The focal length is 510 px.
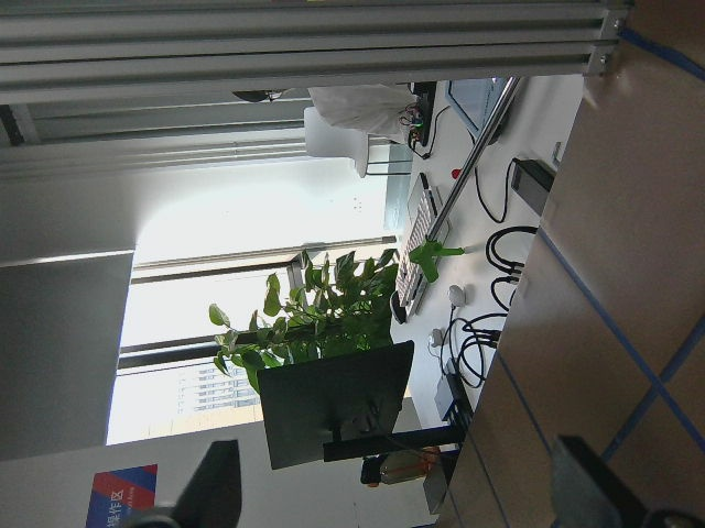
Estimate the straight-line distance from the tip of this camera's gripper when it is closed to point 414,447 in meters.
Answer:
1.062

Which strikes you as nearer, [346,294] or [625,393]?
[625,393]

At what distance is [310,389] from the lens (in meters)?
1.039

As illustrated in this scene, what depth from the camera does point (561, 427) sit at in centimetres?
63.9

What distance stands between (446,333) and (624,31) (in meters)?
0.865

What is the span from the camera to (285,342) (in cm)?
308.1

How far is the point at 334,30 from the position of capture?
0.407m

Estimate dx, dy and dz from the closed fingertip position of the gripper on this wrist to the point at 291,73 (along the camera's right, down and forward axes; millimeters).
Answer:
(-64, -215, 261)

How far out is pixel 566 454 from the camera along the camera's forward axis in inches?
5.31

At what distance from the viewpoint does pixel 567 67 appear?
0.469 metres

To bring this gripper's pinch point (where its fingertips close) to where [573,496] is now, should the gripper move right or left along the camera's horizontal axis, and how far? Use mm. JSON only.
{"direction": "right", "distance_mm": 44}

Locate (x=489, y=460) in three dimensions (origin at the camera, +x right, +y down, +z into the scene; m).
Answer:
(0.229, 0.335, 0.871)

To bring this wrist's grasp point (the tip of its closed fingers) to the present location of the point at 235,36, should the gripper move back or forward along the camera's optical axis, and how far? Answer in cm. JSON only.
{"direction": "forward", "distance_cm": 23.4}

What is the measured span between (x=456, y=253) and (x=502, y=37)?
0.664m

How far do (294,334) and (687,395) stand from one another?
2.776m

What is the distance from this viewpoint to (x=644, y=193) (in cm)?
45.8

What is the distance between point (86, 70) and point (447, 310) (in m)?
0.963

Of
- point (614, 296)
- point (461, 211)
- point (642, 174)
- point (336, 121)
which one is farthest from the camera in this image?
point (336, 121)

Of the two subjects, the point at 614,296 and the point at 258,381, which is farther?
the point at 258,381

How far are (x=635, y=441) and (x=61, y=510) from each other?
260.4 centimetres

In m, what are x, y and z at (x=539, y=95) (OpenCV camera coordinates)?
(0.265, -0.243, 0.735)

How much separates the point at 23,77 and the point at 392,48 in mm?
284

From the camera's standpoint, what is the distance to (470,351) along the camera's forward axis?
42.62 inches

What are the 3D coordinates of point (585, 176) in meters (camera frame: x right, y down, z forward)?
(0.241, -0.092, 0.536)

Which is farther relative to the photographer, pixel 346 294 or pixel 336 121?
pixel 346 294

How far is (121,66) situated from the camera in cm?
38.8

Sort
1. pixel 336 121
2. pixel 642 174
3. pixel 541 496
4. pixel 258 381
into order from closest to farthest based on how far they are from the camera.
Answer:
pixel 642 174, pixel 541 496, pixel 258 381, pixel 336 121
